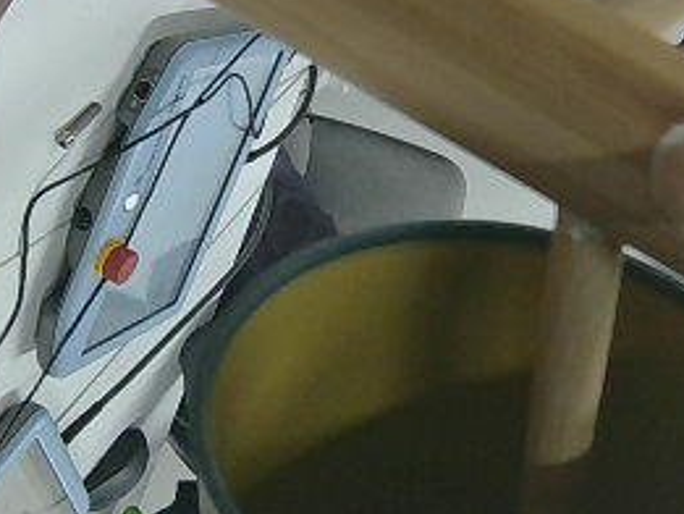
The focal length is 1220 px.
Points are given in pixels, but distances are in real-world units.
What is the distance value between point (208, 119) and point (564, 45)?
2.695ft

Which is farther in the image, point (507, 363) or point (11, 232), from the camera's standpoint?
point (11, 232)

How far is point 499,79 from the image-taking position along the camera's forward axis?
0.152 meters

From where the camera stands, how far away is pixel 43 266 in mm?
899

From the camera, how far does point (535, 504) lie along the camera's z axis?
183 millimetres

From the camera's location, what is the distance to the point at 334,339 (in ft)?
0.607

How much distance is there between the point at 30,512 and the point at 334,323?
3.258ft

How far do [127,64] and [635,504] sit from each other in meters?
0.707

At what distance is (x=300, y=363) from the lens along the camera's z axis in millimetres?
184

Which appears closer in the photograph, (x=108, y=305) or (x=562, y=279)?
(x=562, y=279)

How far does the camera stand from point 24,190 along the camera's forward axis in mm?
808

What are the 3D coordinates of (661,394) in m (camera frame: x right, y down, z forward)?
(0.045, 0.019, 0.177)

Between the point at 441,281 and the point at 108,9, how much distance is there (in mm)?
636

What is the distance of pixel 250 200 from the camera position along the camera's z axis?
1269 millimetres

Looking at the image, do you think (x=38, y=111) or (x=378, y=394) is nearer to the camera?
(x=378, y=394)

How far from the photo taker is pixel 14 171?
2.566 ft

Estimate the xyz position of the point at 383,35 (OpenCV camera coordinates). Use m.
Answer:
(0.005, -0.028, 0.155)
